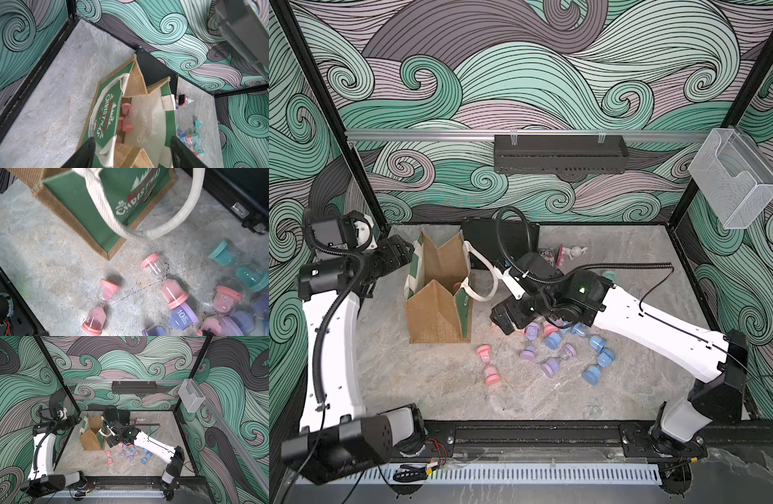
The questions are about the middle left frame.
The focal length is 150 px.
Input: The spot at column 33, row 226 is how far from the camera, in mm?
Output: 393 millimeters
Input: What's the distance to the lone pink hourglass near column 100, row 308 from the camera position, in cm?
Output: 32 centimeters
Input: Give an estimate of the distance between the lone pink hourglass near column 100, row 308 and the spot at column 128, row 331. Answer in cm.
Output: 8 centimeters
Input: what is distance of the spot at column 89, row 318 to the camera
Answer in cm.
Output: 30 centimeters
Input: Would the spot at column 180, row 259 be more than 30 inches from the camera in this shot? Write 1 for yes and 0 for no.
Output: 0
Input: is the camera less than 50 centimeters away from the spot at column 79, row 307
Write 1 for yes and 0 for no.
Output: 1
